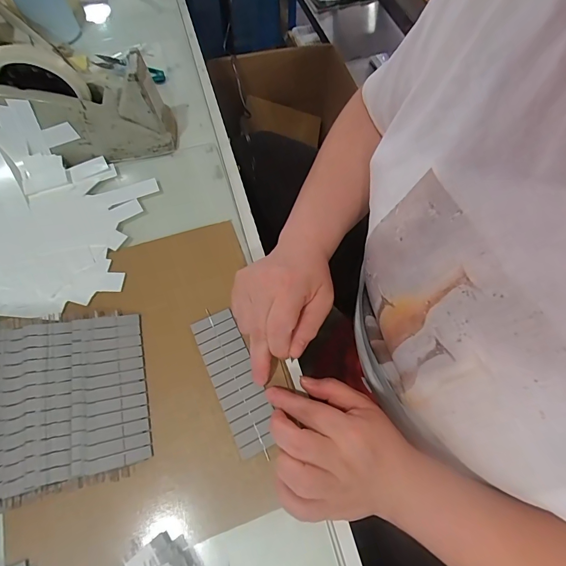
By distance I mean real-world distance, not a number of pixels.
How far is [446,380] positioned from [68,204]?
41.1 cm

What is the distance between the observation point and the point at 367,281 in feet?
1.112

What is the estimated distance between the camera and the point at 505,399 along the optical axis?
231 millimetres

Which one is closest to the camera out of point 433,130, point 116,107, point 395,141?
point 433,130

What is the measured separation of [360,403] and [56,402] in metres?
0.247

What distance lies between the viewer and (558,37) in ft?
0.613

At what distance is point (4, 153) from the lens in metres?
0.394

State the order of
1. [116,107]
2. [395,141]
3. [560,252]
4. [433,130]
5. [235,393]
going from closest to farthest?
[560,252] → [433,130] → [395,141] → [235,393] → [116,107]

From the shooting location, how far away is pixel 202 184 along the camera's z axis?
0.435m

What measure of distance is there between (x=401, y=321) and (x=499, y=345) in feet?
0.264

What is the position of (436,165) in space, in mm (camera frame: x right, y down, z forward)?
(110, -84, 259)

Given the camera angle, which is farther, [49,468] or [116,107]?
[116,107]

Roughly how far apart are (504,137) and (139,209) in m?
0.352

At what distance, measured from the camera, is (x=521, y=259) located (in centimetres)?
21.6

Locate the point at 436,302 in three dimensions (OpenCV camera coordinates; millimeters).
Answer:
(112, 14, 269)

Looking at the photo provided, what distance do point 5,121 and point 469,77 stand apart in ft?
1.435

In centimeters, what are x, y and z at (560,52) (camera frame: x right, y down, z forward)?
(14.5, -12.0, 18.6)

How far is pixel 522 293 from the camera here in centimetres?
21.7

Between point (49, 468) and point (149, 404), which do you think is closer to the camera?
point (49, 468)

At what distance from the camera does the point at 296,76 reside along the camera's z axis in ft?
3.139

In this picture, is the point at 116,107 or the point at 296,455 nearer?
the point at 296,455

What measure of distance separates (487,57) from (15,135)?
0.450 meters

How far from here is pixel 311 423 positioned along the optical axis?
0.292 m
